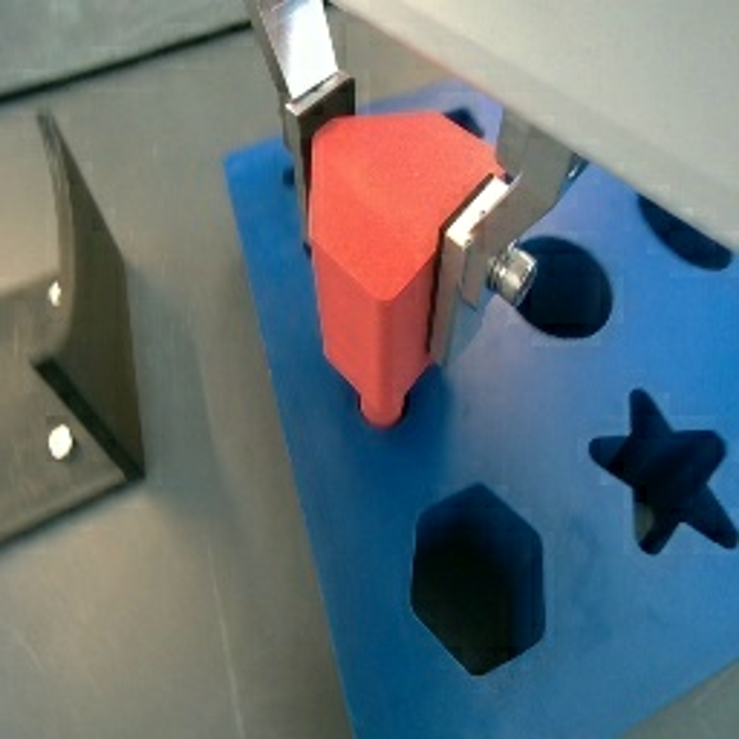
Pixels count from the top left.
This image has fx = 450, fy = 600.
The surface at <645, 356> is 0.050 m above the tabletop.
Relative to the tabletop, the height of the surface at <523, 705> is 0.050 m.
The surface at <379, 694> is 0.051 m above the tabletop.
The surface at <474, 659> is 0.000 m above the tabletop.
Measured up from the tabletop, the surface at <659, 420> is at 0.048 m.
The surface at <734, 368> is 0.051 m above the tabletop.
